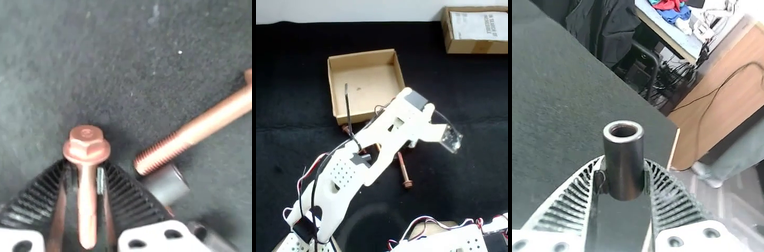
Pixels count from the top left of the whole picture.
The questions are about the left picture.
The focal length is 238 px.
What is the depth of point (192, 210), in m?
0.17
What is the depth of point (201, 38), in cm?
11.6
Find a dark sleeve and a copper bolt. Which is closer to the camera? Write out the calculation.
Dark sleeve: at (165, 184), depth ≈ 13.9 cm
Copper bolt: at (87, 150), depth ≈ 11.2 cm
Depths: 11.2 < 13.9
Answer: copper bolt
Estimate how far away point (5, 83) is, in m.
0.12
